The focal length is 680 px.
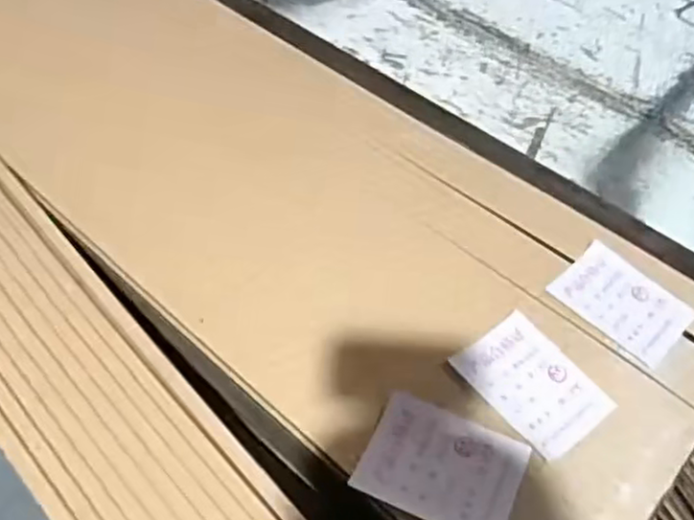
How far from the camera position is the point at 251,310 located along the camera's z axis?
558mm

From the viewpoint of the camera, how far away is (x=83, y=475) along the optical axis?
46.8 centimetres

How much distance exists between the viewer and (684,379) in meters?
0.501

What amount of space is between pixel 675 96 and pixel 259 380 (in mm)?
682

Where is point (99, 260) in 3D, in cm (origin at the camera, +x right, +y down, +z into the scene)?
(-20.7, 0.0, 59.3)

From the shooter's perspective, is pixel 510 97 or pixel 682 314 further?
pixel 510 97

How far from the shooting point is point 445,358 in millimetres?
502

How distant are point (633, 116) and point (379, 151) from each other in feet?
1.235

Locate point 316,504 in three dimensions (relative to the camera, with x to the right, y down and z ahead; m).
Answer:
(-0.021, 0.183, 0.515)

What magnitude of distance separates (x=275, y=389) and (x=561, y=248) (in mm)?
272

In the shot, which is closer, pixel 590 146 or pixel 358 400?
pixel 358 400

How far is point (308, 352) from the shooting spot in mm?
529

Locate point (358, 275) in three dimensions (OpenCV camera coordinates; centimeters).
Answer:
(1.1, 1.3, 57.7)

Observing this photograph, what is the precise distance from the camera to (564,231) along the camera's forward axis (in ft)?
1.936

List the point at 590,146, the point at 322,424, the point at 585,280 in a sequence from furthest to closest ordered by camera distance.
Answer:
the point at 590,146, the point at 585,280, the point at 322,424

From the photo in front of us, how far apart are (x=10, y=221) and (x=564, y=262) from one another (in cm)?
48.4

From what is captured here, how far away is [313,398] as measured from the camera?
0.503 meters

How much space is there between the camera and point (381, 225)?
24.01 inches

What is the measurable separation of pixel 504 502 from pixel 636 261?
252 mm

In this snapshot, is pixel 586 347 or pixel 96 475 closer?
pixel 96 475

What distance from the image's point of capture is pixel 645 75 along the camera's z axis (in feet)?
2.915

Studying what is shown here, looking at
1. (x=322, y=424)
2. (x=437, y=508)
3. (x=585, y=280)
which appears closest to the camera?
(x=437, y=508)

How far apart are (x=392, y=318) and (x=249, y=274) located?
0.128m
